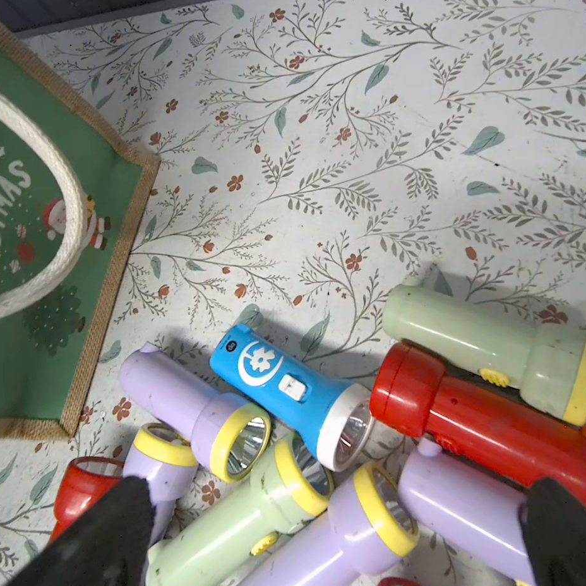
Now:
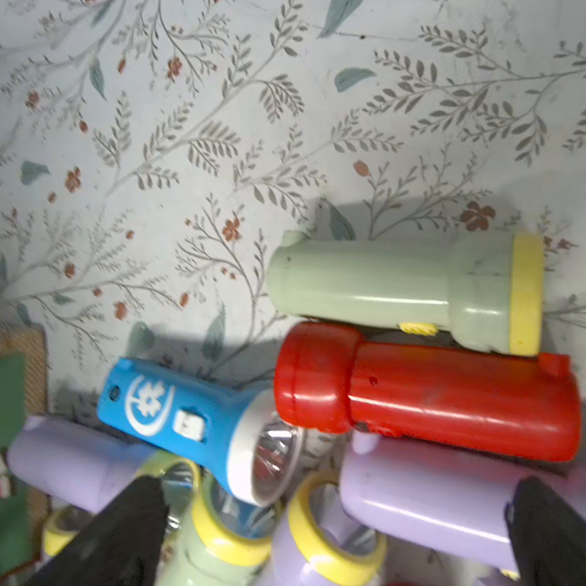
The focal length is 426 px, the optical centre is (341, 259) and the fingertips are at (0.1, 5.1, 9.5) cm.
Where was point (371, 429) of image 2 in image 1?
[437, 440]
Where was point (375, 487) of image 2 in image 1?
[433, 482]
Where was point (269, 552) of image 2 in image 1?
[327, 508]
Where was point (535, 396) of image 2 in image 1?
[575, 455]
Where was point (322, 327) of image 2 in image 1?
[420, 352]
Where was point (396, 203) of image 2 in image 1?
[491, 286]
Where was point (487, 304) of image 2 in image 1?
[557, 374]
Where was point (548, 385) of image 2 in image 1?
out of view
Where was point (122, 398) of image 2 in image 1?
[237, 351]
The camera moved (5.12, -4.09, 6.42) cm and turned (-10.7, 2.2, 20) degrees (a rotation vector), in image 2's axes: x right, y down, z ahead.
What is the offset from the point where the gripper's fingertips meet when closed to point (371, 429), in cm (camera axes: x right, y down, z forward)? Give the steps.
Same point in image 1: (437, 440)
Lens distortion: small
Without the rotation = (437, 440) rotated by (10.7, -2.2, -20) degrees = (455, 315)
Shift in y = 315 - 429 = -114 px
Pixels from centre = 315 - 259 = 56 px
Depth = (focal length · move down - pixels from centre · move ahead) / shift = (426 · (-4.09) - 56 · 6.42) / (-114) = (-1742.34 - 359.52) / (-114) = -2101.86 / (-114) = 18.4 cm
Right of the camera ≈ 1.3 cm
Down from the camera ≈ 6.9 cm
Offset = (right, down, depth) - fingertips = (1.3, 6.9, 18.4) - (0.1, 5.1, 9.5) = (1.2, 1.8, 8.9) cm
Is that point where the fingertips would close? no
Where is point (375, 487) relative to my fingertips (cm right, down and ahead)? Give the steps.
Same point in image 1: (433, 482)
Lens distortion: small
Without the rotation = (433, 482) rotated by (10.7, -2.2, -20) degrees = (463, 351)
Shift in y = 351 - 487 = -136 px
Pixels from centre = 351 - 259 = 92 px
Depth = (focal length · move down - pixels from centre · move ahead) / shift = (426 · (-4.09) - 92 · 6.42) / (-136) = (-1742.34 - 590.64) / (-136) = -2332.98 / (-136) = 17.2 cm
Right of the camera ≈ 1.4 cm
Down from the camera ≈ 8.7 cm
Offset = (right, down, depth) - fingertips = (1.4, 8.7, 17.2) - (0.1, 5.1, 9.5) = (1.3, 3.6, 7.7) cm
Is that point where the fingertips would close? no
